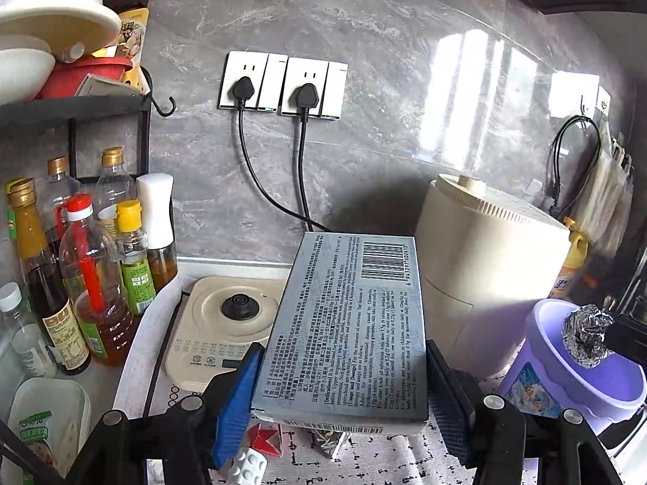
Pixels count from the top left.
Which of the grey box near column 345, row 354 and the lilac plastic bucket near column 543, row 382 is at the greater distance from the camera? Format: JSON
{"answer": "lilac plastic bucket"}
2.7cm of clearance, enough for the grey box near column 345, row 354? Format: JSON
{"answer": false}
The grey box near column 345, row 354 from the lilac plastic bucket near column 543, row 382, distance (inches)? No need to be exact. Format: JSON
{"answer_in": 10}
